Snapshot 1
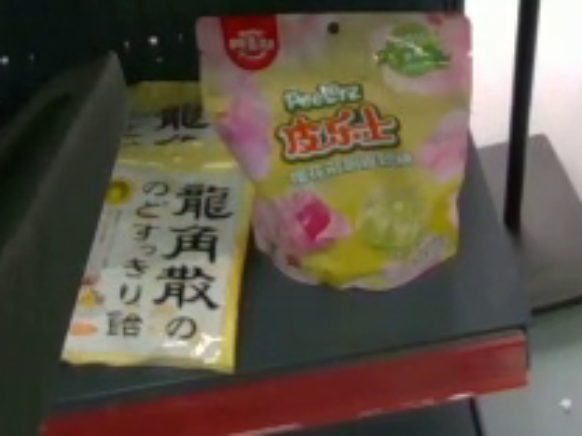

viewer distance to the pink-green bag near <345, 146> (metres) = 0.595
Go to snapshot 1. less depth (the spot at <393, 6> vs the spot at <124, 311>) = spot at <124, 311>
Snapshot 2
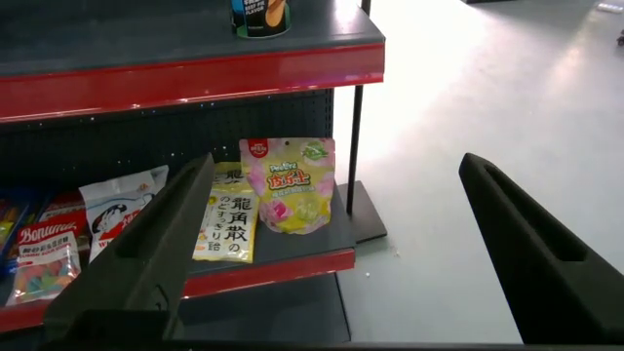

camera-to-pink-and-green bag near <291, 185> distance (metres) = 0.600
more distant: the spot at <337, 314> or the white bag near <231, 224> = spot at <337, 314>
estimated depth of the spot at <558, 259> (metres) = 0.077
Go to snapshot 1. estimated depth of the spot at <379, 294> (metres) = 0.668
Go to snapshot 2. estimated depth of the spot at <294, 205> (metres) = 0.621
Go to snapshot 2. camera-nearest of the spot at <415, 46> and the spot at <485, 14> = spot at <415, 46>
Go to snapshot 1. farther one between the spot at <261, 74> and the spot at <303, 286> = spot at <303, 286>
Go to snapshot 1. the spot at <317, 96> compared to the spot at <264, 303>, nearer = spot at <317, 96>
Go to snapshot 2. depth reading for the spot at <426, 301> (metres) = 1.100
